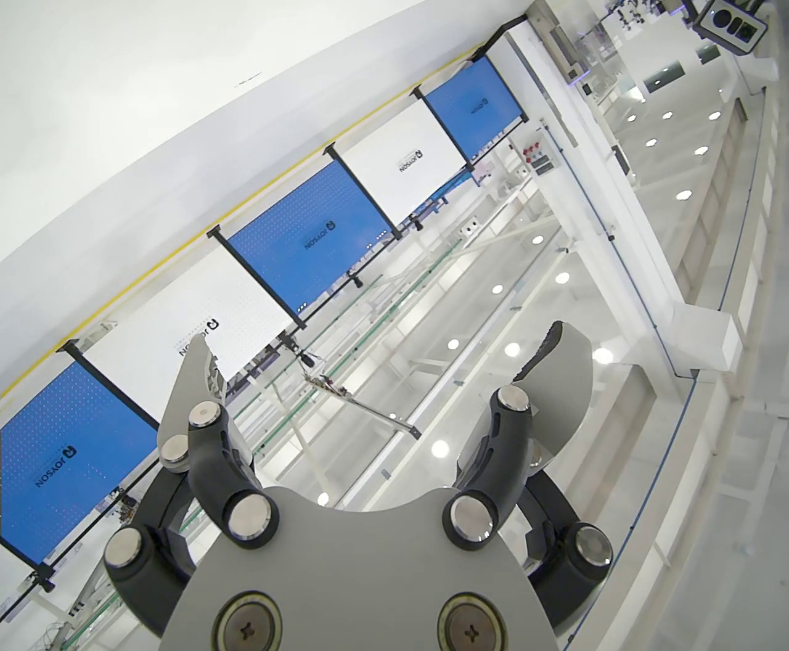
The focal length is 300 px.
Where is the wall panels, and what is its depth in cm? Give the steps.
Location: (307, 239)
Edges: (262, 277), (363, 194)
Size in the image = √((363 - 262)² + (277 - 194)²) = 131 px
Actual size ≈ 109.7 cm
Depth = focal length · actual size / size in the image = 300 · 109.7 / 131 = 251.2 cm
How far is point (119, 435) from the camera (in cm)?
209.8
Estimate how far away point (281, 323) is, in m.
2.498
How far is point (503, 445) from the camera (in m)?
0.072
